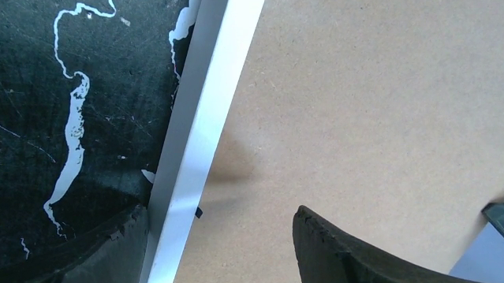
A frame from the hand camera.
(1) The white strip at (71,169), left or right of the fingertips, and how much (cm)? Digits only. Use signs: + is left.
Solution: 5.1
